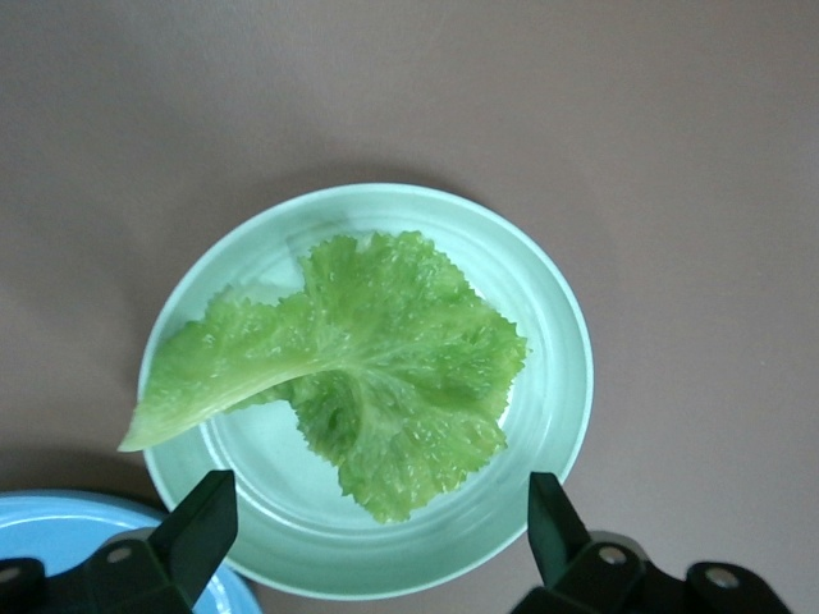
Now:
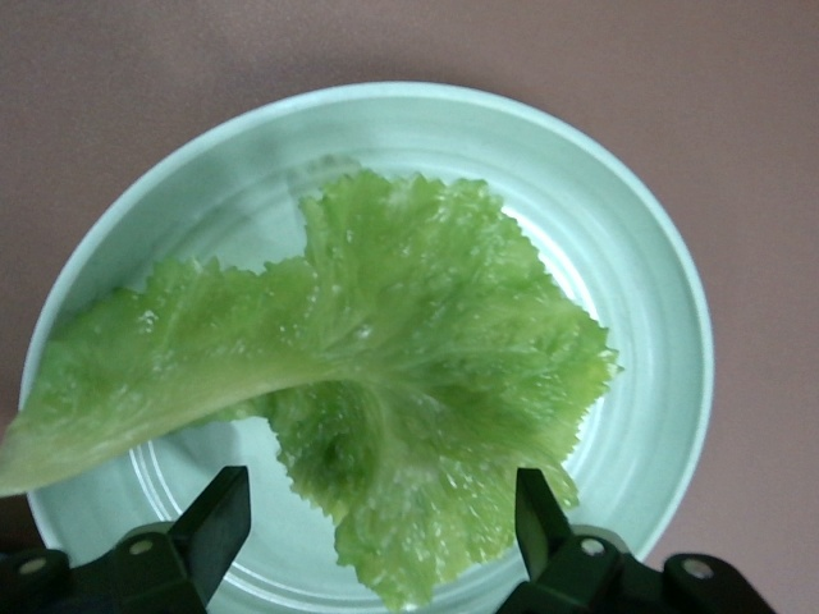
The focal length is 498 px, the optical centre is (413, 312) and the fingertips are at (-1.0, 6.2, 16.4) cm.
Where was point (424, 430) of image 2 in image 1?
[391, 400]
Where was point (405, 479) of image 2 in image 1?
[379, 432]
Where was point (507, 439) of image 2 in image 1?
[454, 405]
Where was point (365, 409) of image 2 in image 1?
[351, 389]
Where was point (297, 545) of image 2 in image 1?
[316, 490]
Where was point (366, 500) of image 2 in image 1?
[356, 448]
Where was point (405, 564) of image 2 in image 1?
[386, 491]
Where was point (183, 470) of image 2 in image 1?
[234, 438]
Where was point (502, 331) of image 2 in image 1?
[438, 331]
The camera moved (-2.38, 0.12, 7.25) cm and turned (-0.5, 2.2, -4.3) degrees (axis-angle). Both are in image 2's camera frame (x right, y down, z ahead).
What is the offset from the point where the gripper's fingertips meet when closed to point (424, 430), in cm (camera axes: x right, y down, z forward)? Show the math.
Match in image 1: (391, 400)
Lens distortion: small
Corrected for the turn = (391, 400) rotated by (0.5, -2.2, 4.3) degrees = (365, 393)
Disparity in x = 365 - 424 = -59 px
Pixels from centre = 365 - 413 = -48 px
Depth = (focal length × move right - pixels from centre × move ahead) / disparity = (498 × (-2.38) - (-48) × 7.25) / (-59) = (-1185.24 - (-348)) / (-59) = -837.24 / (-59) = 14.2 cm
Right of the camera = (x - centre x) × depth / focal length = (424 - 413) × 14.2 / 498 = 0.3 cm
Down from the camera = (y - centre y) × depth / focal length = (430 - 312) × 14.2 / 498 = 3.4 cm
Offset = (right, down, depth) - fingertips = (0.3, 3.4, 14.2) - (-1.0, 6.2, 16.4) = (1.3, -2.8, -2.2) cm
Between the fingers? no
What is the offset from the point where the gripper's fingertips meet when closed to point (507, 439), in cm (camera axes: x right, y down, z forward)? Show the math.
Match in image 1: (454, 405)
Lens distortion: small
Corrected for the turn = (454, 405) rotated by (0.5, -2.2, 4.3) degrees = (428, 402)
Disparity in x = 428 - 507 = -79 px
Pixels from centre = 428 - 413 = 15 px
Depth = (focal length × move right - pixels from centre × move ahead) / disparity = (498 × (-2.38) - 15 × 7.25) / (-79) = (-1185.24 - 108.75) / (-79) = -1293.99 / (-79) = 16.4 cm
Right of the camera = (x - centre x) × depth / focal length = (507 - 413) × 16.4 / 498 = 3.1 cm
Down from the camera = (y - centre y) × depth / focal length = (439 - 312) × 16.4 / 498 = 4.2 cm
Offset = (right, down, depth) - fingertips = (3.1, 4.2, 16.4) - (-1.0, 6.2, 16.4) = (4.1, -2.0, 0.0) cm
Between the fingers? no
